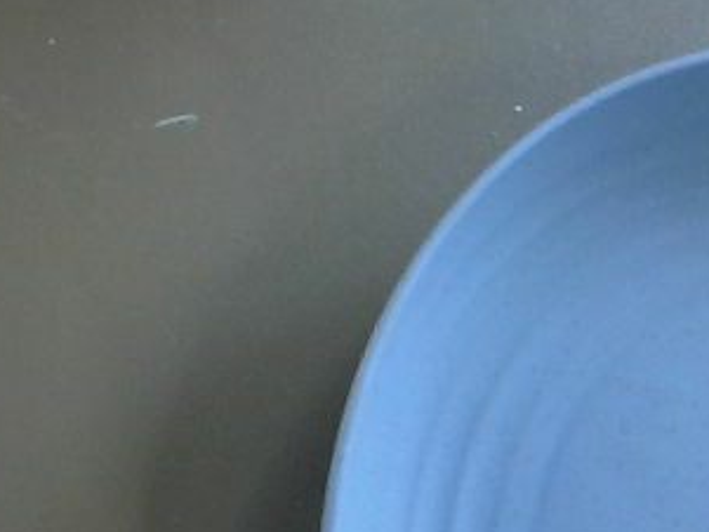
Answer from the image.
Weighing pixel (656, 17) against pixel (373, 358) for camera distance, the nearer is pixel (373, 358).
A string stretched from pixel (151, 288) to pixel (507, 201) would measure 2.8 in.
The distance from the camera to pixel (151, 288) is 8.5 in.
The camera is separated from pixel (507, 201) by 8.4 in.
